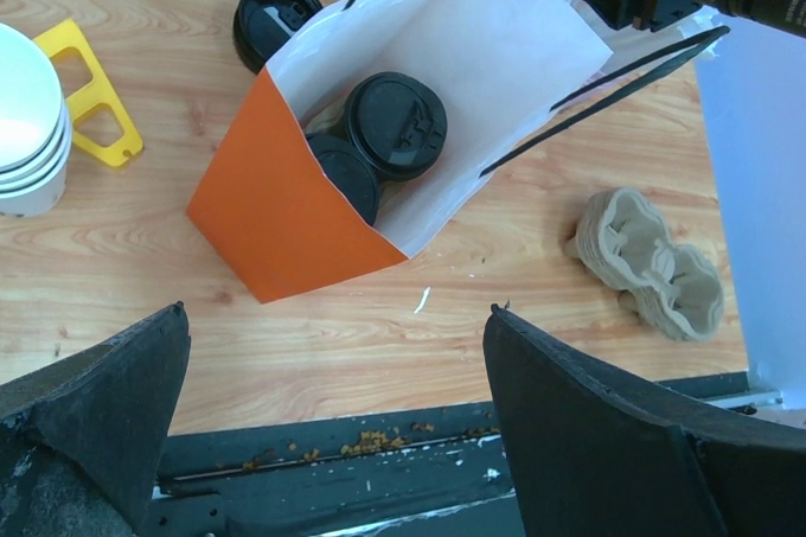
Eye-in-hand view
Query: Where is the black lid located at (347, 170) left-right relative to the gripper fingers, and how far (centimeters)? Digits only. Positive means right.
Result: +0.6
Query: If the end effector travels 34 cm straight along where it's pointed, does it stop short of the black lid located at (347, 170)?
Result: no
